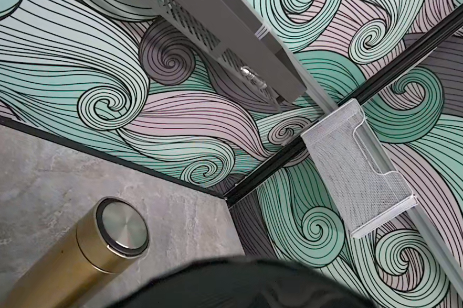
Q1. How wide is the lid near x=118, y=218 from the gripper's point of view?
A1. 5.8 cm

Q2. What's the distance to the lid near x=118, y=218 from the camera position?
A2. 33.2 cm

